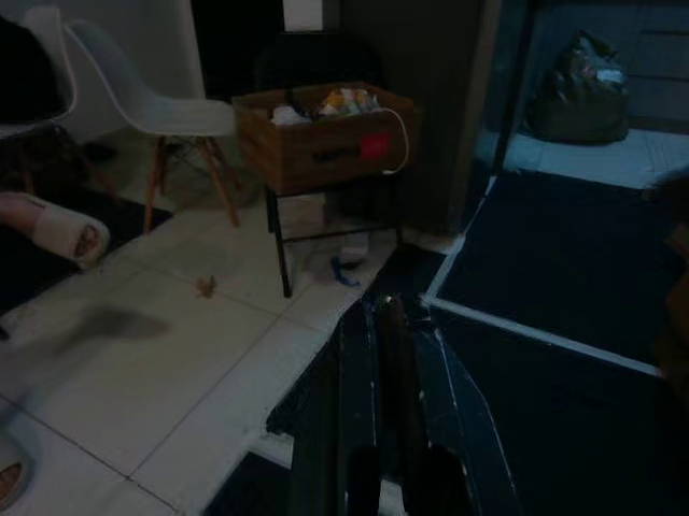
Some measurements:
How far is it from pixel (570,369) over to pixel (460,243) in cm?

58.4 cm

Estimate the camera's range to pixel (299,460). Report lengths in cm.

6.9 cm

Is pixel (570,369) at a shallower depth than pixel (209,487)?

No

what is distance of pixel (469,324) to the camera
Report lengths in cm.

120.1 cm

